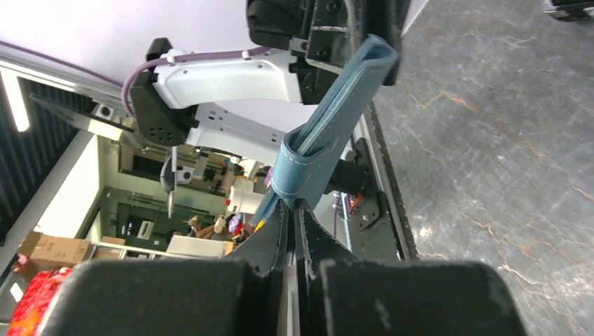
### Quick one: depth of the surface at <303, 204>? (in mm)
Roughly 130 millimetres

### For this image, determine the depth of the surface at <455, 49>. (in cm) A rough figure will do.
Roughly 46 centimetres

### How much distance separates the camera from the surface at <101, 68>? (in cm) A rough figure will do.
Roughly 75 centimetres

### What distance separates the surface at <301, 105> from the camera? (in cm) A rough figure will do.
Roughly 85 centimetres

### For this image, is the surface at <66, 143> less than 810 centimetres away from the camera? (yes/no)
Yes

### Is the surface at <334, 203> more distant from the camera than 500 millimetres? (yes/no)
Yes

